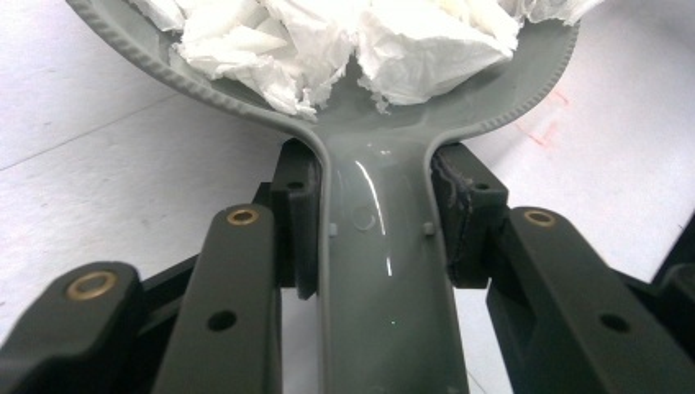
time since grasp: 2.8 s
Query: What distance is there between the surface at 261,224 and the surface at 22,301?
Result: My estimate is 9.8cm.
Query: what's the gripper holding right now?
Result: the handle of a grey scoop or dustpan
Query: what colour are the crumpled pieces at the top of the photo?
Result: white
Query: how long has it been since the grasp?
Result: it's been 2.8 s since the grasp.
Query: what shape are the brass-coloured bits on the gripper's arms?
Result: they're round, like little rings.
